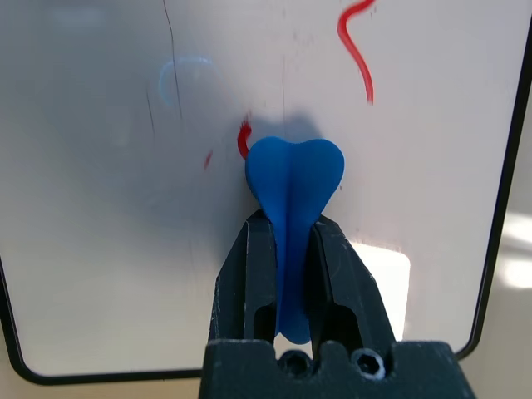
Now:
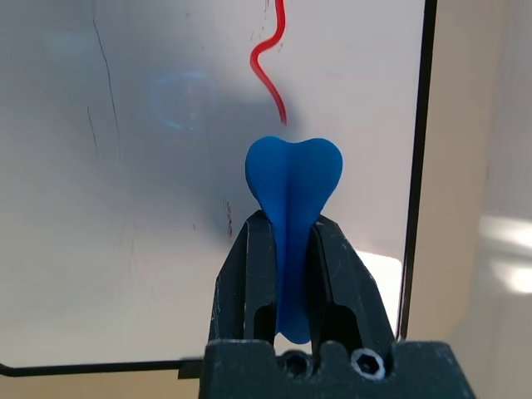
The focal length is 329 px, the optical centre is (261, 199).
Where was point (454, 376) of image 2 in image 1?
on the gripper
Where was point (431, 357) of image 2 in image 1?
on the gripper
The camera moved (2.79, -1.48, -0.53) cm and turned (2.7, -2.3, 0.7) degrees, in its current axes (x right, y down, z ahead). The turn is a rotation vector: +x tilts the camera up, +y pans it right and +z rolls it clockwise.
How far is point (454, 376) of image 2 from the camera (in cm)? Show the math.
Same point in image 1: it moves with the camera, so can't triangulate
Estimated depth ≈ 6.0 cm
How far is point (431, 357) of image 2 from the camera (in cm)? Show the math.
Same point in image 1: it moves with the camera, so can't triangulate
Estimated depth ≈ 6.2 cm
